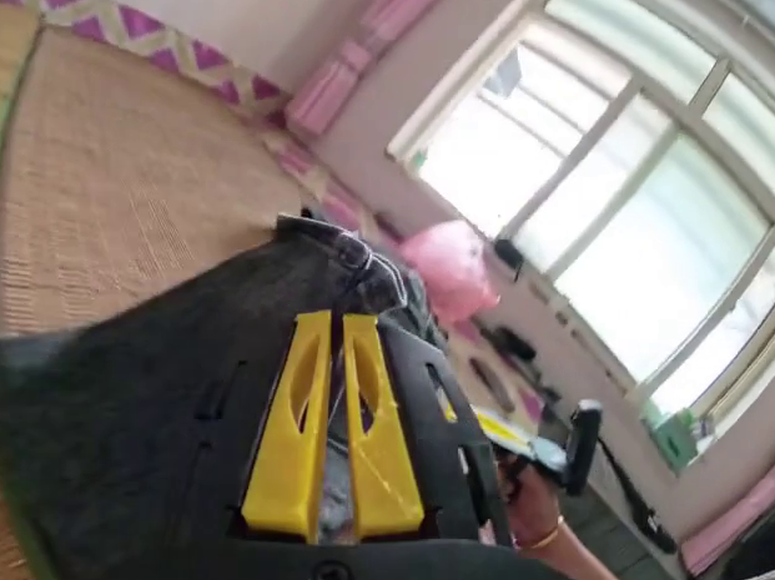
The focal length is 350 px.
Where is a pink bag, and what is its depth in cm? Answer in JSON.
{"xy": [448, 260], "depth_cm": 121.1}
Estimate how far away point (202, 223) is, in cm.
61.1
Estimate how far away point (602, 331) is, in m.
1.518
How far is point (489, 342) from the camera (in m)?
1.488
